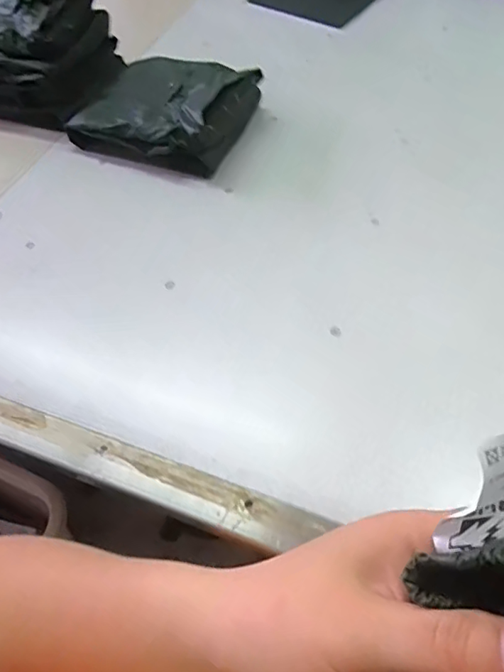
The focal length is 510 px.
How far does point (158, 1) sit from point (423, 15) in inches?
28.16

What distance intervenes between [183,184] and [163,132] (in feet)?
0.300

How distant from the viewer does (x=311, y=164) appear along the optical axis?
2.886 ft

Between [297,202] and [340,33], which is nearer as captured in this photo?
[297,202]

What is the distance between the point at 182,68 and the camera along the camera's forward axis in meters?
0.957

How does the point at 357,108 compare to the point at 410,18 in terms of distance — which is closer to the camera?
the point at 357,108

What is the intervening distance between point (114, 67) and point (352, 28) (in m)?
0.524

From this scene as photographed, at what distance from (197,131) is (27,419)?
512mm

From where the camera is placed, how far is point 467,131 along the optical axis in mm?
897

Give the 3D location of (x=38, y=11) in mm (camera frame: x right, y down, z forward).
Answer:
(-382, -580, 913)

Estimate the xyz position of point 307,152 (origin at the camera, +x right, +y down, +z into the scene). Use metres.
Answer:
(0.096, -0.321, 0.892)

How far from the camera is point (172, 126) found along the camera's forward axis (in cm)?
83.4

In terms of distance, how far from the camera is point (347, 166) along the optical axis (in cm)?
87.0

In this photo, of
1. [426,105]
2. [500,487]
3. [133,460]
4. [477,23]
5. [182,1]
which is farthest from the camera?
[182,1]

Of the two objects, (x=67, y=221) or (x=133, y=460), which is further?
(x=67, y=221)

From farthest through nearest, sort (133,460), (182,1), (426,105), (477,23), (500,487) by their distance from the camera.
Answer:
(182,1)
(477,23)
(426,105)
(133,460)
(500,487)

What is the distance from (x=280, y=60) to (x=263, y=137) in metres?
0.246

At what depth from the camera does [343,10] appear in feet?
4.444

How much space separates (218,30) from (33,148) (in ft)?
1.633

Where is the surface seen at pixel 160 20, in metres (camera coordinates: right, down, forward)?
(-0.253, -0.870, 1.406)

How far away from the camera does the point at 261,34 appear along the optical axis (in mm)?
1114

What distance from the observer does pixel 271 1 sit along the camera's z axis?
4.331ft

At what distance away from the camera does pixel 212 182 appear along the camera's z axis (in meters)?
0.854
